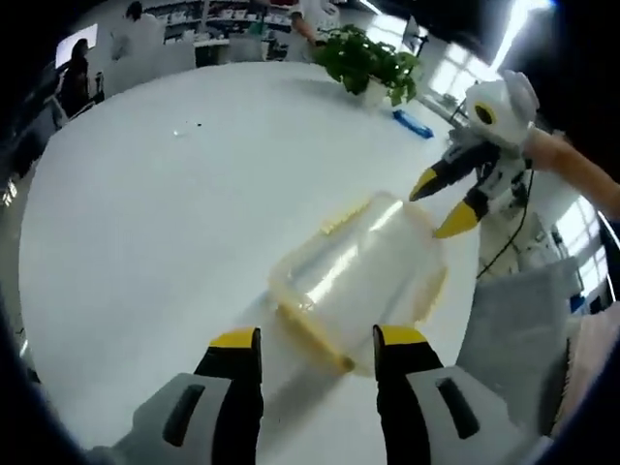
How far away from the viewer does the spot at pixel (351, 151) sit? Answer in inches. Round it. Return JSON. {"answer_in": 15}
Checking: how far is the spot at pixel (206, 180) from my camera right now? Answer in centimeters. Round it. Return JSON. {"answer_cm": 24}
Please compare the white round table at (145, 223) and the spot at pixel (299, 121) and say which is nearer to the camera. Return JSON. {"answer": "white round table at (145, 223)"}
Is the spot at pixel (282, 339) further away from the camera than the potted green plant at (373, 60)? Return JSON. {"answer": false}
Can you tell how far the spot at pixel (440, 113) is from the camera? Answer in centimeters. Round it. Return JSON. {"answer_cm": 258}
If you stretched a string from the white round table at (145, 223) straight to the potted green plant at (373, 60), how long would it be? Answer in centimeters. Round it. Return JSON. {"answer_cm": 69}
